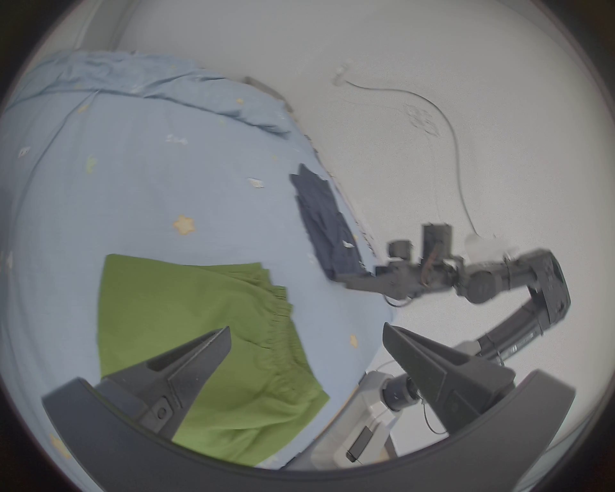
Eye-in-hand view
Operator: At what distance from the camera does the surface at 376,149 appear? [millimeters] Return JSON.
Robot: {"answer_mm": 719}
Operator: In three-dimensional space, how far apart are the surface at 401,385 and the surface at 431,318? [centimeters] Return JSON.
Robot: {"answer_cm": 43.4}
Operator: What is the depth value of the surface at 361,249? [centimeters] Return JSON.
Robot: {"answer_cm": 66.8}
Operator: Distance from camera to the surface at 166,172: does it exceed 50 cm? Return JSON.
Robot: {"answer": false}
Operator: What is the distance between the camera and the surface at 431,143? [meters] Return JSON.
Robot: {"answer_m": 0.553}
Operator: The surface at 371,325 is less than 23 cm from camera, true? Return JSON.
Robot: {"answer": false}
